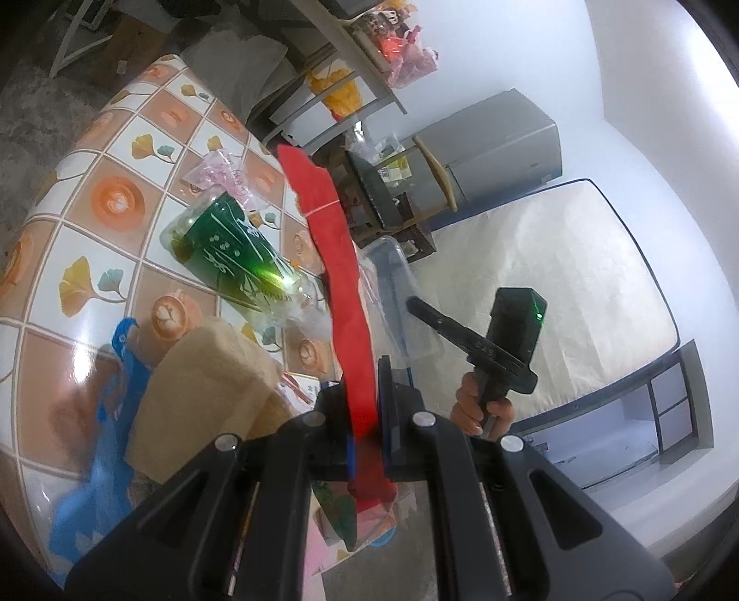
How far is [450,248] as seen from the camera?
6.540 ft

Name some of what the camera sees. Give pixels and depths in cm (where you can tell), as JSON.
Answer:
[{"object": "crumpled pink wrapper", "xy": [222, 174], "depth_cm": 35.4}, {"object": "brown paper bag", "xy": [203, 389]}, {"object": "green plastic bottle", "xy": [231, 254]}, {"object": "red snack bag", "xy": [340, 278], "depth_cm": 8.7}, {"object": "translucent tub", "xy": [393, 287], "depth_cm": 32.3}]

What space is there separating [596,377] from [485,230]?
1.273m

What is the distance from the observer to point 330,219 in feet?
0.293

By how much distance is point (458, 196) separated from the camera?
200.6 cm

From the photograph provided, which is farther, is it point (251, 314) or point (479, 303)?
point (479, 303)

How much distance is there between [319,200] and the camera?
9.0 centimetres

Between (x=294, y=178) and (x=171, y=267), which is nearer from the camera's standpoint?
(x=294, y=178)

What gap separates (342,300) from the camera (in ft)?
0.282

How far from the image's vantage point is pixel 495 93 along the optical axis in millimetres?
1759

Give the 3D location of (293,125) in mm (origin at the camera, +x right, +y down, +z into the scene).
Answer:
(-473, -1029, 1452)

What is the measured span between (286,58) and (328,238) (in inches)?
56.97

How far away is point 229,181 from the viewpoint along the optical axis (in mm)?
365

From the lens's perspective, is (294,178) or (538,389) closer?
(294,178)

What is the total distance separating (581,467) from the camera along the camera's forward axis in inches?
79.50

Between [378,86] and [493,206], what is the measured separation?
5.184 feet

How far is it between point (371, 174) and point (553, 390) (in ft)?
5.072

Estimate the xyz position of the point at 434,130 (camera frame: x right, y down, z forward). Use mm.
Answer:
(516, -1350, 1998)
